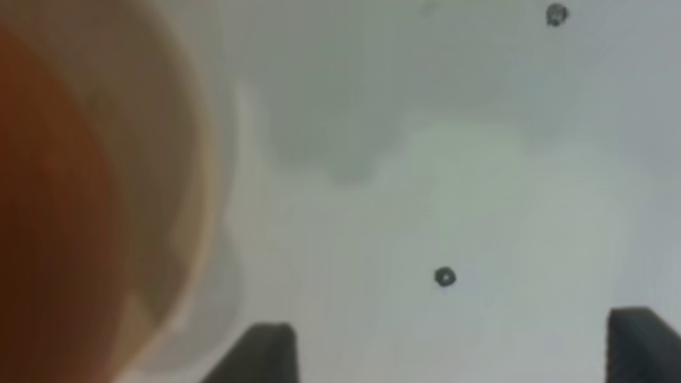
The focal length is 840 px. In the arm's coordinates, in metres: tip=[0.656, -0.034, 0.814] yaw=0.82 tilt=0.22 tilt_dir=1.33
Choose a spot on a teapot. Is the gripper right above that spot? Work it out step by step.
Teapot: at (24, 265)
Spot straight below the gripper: (367, 215)
Gap right in the picture ≈ -0.064 m
Gap up in the picture ≈ -0.003 m
Picture right, in the arm's axes = (cos(yaw), sin(yaw)) = (cos(0.82), sin(0.82)) = (0.682, 0.731)
Picture up, in the arm's axes = (-sin(yaw), cos(yaw)) = (-0.731, 0.682)
Move = gap right · picture right + gap up · picture up = -0.064 · (0.682, 0.731) + (-0.003) · (-0.731, 0.682) = (-0.041, -0.049) m
New position = tip + move = (0.656, -0.034) + (-0.041, -0.049) = (0.615, -0.083) m
Length of the move = √((-0.041)² + (-0.049)²) = 0.064 m
Lined up (within 0.02 m)? 0.064 ≥ 0.02, so no
